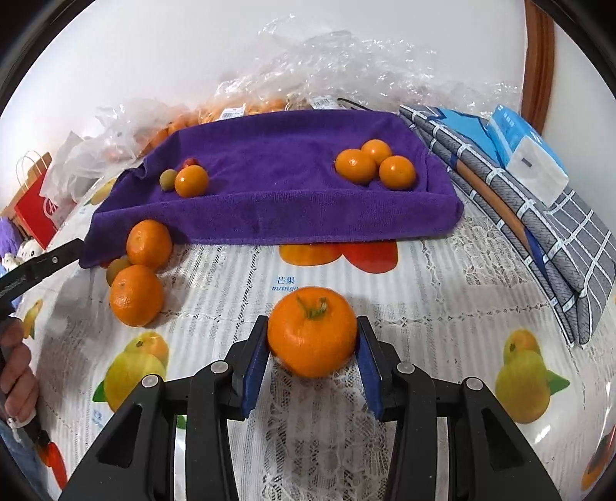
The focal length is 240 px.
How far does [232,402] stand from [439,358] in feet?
0.349

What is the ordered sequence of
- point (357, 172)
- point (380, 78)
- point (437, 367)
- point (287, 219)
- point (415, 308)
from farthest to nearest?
point (380, 78), point (357, 172), point (287, 219), point (415, 308), point (437, 367)

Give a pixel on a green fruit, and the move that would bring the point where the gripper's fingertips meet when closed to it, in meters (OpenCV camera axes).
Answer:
(168,179), offset (-0.160, -0.128, 0.086)

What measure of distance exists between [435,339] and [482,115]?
0.451m

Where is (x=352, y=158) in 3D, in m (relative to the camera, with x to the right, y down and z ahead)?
(0.034, -0.089, 0.188)

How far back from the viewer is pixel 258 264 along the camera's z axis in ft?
0.526

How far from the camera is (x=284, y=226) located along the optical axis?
157 mm

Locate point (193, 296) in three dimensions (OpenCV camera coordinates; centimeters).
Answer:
(-8.0, 2.3, 14.5)

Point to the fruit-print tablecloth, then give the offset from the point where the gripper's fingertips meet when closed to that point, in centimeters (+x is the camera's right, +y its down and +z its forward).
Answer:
[443, 308], offset (8.0, -0.8, 0.0)

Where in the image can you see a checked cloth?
(547, 231)

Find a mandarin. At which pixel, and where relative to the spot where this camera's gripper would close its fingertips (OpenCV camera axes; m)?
[312,332], offset (-0.001, -0.007, -0.032)

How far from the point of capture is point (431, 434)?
0.046 meters

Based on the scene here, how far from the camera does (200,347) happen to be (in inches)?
4.85

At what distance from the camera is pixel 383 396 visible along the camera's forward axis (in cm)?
6.7

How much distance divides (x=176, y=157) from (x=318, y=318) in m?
0.315

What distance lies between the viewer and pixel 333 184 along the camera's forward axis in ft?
0.654

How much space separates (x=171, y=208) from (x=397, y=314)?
172 mm

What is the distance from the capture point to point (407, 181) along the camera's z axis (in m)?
0.175

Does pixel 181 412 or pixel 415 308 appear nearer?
pixel 181 412

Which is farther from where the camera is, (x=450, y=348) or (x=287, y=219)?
(x=287, y=219)

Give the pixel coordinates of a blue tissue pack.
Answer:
(528,150)

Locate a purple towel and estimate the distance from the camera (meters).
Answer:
(293, 200), 0.146 meters

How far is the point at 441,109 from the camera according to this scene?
25.0cm
